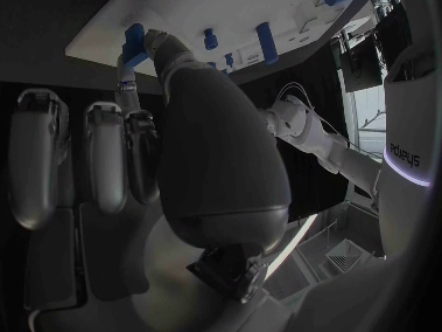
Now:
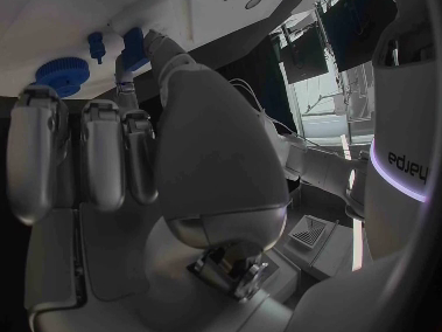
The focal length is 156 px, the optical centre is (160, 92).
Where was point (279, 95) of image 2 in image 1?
[335, 103]
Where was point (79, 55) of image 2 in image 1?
[216, 62]
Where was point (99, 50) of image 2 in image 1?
[231, 62]
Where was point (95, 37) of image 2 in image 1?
[229, 56]
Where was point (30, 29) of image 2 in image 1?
[211, 51]
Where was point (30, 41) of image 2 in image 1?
[205, 55]
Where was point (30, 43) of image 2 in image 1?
[204, 56]
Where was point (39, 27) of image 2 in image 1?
[214, 51]
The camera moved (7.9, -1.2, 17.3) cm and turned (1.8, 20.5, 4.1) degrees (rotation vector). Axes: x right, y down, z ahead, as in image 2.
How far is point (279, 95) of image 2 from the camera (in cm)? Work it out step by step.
Same point in image 1: (335, 103)
Lens distortion: too large to triangulate
Depth: about 114.4 cm
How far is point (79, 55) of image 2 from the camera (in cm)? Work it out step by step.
Same point in image 1: (216, 62)
Lens distortion: too large to triangulate
Depth: about 14.6 cm
